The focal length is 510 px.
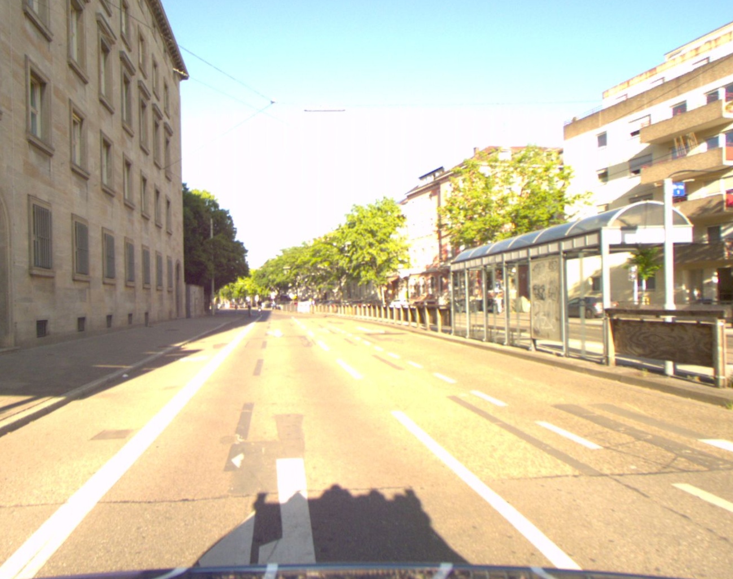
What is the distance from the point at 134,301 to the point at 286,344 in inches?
442

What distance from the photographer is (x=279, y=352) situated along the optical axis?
1578 cm

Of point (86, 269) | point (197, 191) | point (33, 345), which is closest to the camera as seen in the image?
point (33, 345)

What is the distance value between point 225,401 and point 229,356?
680cm

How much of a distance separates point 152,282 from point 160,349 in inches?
542

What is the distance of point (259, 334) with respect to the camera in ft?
77.0

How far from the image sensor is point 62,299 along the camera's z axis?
16202mm

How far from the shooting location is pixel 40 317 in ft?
47.5

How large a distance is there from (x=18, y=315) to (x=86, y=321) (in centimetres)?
525

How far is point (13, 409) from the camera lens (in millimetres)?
6971

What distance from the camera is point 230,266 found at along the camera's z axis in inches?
2276

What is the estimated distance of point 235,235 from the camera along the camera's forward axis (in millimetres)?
63410

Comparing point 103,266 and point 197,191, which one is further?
point 197,191

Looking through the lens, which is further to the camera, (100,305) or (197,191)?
(197,191)

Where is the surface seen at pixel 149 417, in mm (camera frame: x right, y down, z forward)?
(-3210, 1883, 7049)

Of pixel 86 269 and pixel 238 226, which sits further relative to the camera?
pixel 238 226

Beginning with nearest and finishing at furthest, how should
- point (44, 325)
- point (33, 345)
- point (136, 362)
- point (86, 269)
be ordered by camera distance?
point (136, 362)
point (33, 345)
point (44, 325)
point (86, 269)

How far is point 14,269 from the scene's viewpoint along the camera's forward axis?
42.6 ft

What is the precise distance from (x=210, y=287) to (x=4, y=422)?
5477cm

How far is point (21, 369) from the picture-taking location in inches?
415

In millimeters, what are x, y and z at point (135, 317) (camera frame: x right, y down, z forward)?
(-12142, 1403, 25026)

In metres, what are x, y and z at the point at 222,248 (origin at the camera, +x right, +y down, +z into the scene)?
(-15.53, -4.32, 52.78)

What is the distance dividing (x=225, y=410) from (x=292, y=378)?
3.11 metres
